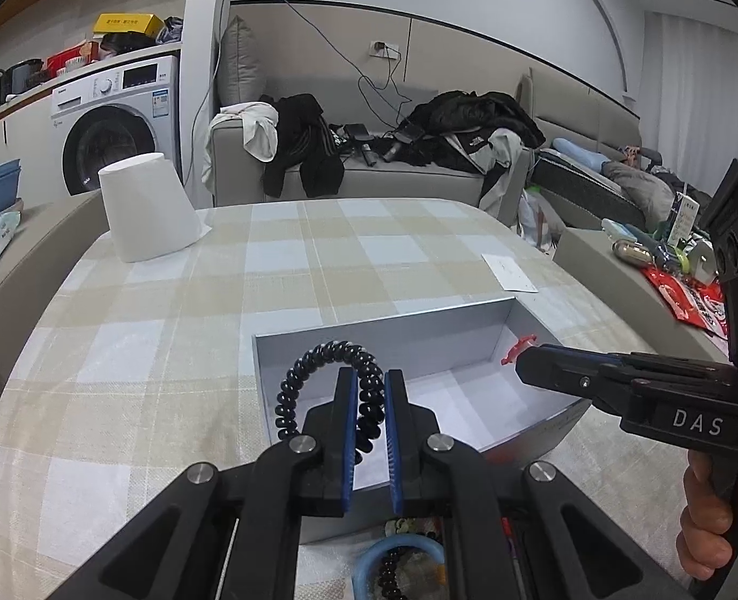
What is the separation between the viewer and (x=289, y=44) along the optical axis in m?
1.303

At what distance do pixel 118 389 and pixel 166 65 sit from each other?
1.274m

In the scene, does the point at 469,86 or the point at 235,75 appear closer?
the point at 235,75

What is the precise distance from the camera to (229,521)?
0.060m

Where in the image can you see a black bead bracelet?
(405, 599)

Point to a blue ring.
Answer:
(363,576)

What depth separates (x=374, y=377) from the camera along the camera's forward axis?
0.119 m

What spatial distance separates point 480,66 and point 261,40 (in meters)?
1.334

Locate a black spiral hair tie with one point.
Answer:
[314, 357]

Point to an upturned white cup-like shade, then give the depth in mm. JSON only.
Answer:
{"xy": [148, 207], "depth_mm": 316}

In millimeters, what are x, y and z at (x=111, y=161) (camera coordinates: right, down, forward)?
(-1064, -574, 963)

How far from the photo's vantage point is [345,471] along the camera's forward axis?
0.070m

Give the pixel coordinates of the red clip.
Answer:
(519, 348)

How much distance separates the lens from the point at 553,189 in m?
1.784

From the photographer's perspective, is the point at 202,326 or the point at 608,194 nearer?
the point at 202,326

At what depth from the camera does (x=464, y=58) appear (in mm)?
1590

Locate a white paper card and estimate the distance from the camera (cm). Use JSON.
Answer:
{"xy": [509, 272], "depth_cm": 39.7}

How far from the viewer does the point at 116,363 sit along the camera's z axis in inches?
8.22

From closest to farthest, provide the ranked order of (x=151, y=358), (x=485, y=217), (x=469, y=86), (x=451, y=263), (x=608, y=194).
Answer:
(x=151, y=358) → (x=451, y=263) → (x=485, y=217) → (x=608, y=194) → (x=469, y=86)

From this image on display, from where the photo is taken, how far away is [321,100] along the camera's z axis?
56.80 inches

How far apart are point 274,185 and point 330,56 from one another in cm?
97.6

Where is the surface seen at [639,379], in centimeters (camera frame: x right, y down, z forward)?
(9.7, 2.8, 8.7)

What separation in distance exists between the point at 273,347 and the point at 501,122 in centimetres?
151.4
